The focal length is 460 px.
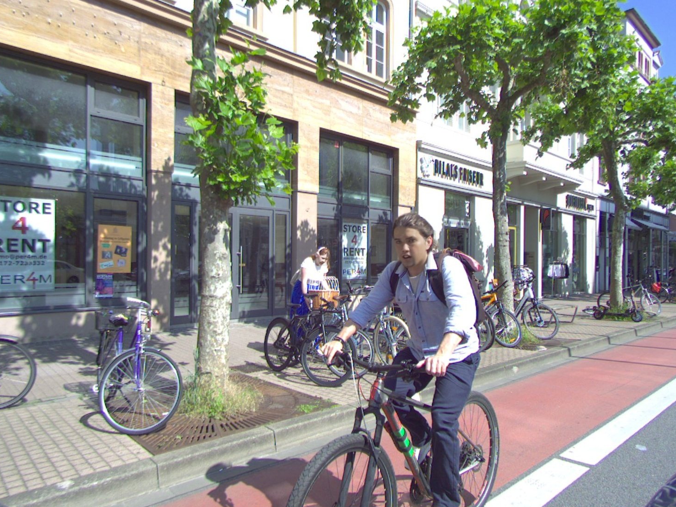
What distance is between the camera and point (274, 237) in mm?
10725

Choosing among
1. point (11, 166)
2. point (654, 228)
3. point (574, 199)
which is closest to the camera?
point (11, 166)

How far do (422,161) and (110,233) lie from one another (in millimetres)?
9586

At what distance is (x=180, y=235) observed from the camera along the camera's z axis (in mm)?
17575

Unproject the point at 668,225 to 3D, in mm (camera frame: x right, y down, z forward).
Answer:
(22086, -1787, 32380)

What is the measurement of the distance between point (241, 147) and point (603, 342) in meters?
8.20

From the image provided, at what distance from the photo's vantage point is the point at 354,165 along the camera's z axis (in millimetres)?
15693

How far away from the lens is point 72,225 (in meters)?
12.8

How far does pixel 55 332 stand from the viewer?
7439mm

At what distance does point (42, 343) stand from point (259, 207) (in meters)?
5.07

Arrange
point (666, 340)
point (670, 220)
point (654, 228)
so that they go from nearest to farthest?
point (666, 340)
point (654, 228)
point (670, 220)

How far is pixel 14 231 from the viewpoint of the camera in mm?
7127

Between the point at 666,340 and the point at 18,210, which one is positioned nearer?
the point at 18,210

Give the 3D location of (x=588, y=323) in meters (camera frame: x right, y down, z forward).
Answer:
(6.04, 1.63, 11.55)

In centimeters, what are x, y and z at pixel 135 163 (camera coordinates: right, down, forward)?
(-386, -164, 852)

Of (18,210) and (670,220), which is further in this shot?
(670,220)

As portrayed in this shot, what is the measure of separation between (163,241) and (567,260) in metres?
18.3

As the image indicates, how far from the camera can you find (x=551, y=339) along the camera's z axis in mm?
9054

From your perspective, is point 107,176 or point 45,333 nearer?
point 45,333

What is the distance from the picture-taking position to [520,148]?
17640mm

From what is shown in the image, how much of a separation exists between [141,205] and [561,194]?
19.5 metres

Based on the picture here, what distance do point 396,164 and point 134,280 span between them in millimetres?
8262

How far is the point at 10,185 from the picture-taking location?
280 inches
